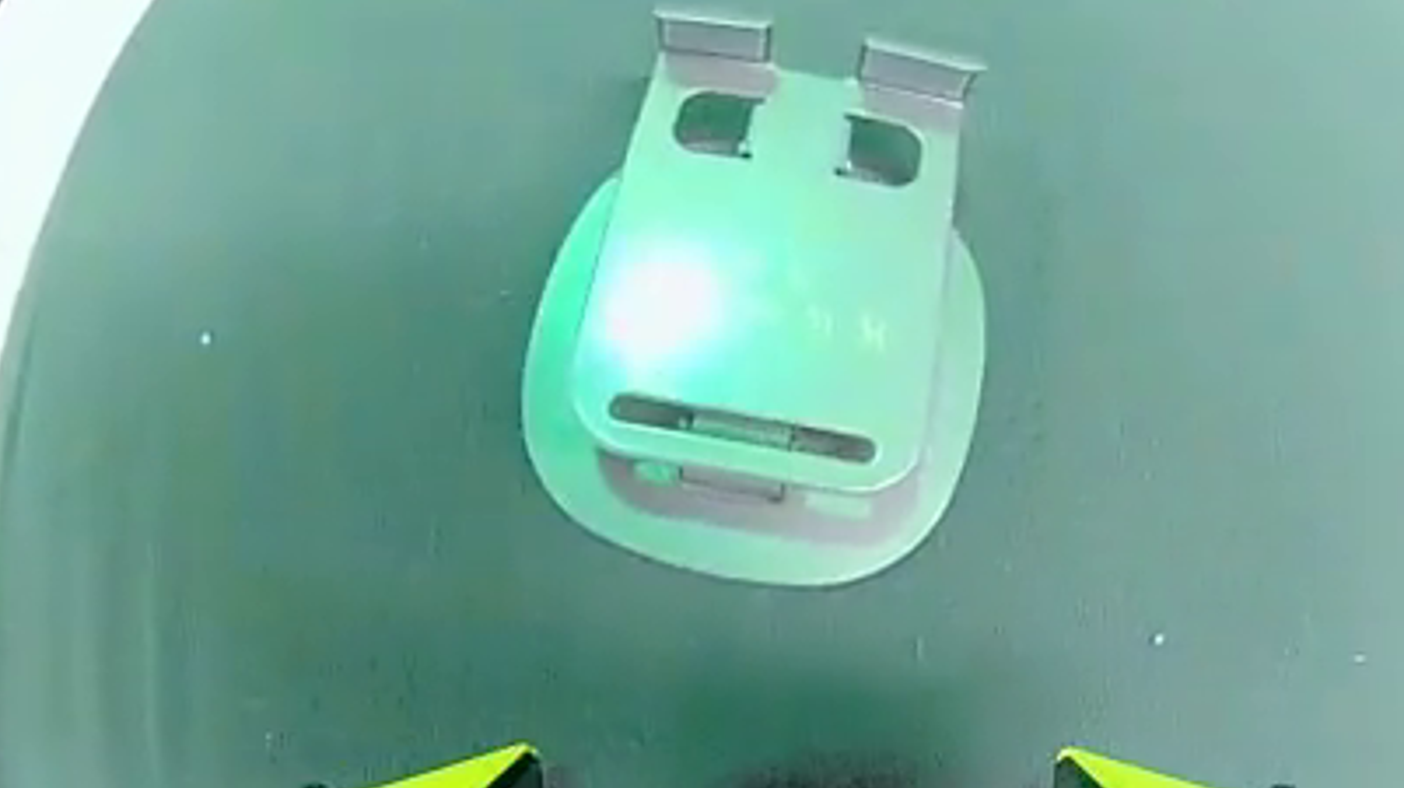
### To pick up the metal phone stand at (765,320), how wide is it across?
Approximately 8.3 cm.

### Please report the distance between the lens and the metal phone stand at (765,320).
11.4 cm, roughly.

